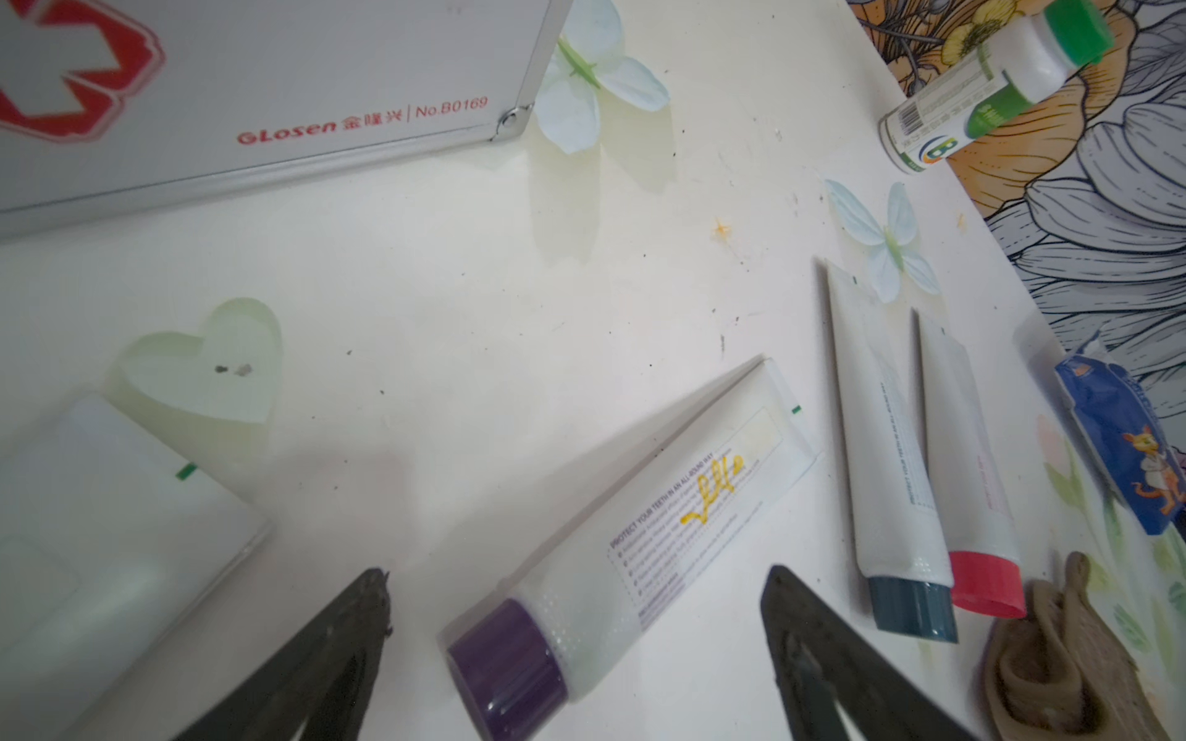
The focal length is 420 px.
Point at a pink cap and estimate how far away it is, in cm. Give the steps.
Position in the image: (986, 586)
Endpoints: (988, 554), (988, 614)
Apparent span = 614 - 554 = 60 px
Actual span ≈ 2.7 cm
Depth = focal length × actual span / apparent span = 420 × 2.7 / 60 = 18.9 cm
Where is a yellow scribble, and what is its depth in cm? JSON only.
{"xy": [716, 493], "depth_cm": 15.2}
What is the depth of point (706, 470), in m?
0.15
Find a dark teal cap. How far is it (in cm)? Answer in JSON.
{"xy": [913, 609], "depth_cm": 16.6}
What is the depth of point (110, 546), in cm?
8.7
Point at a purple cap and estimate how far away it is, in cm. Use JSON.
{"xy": [508, 669], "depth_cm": 10.1}
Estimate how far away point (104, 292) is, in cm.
10.2
